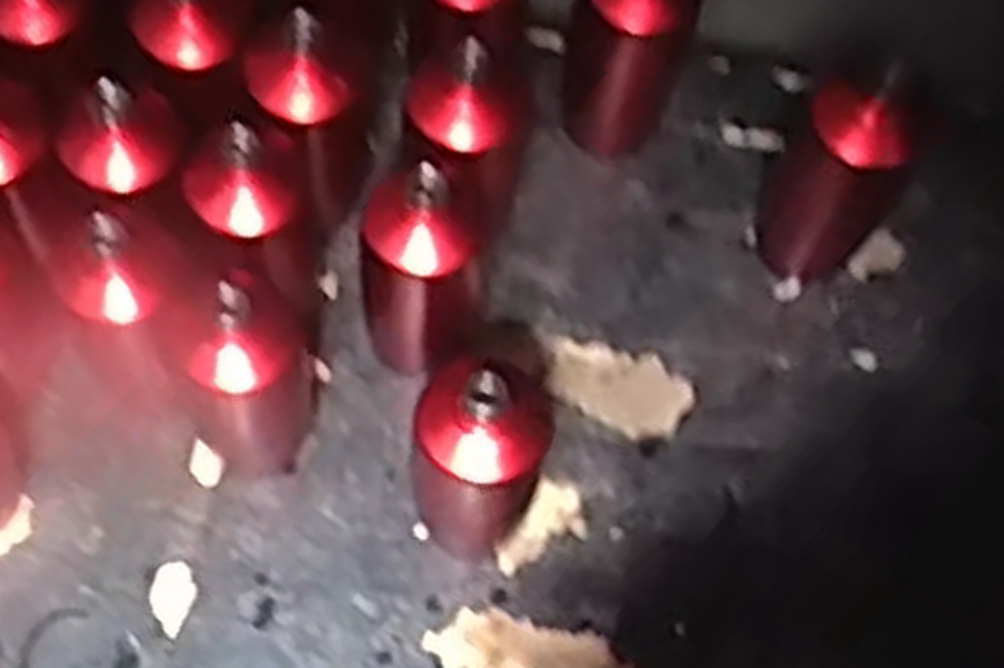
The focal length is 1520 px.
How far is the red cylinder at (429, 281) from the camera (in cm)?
103.2
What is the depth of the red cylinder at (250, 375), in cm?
99.3
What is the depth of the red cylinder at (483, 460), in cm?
95.8
